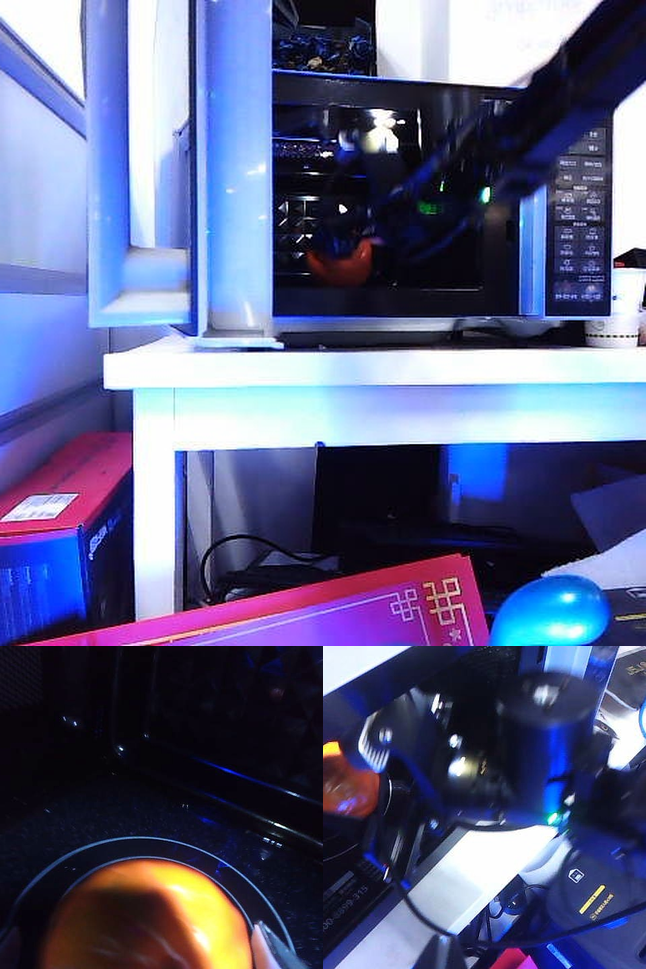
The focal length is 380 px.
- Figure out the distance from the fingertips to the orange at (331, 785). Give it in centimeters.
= 21.0
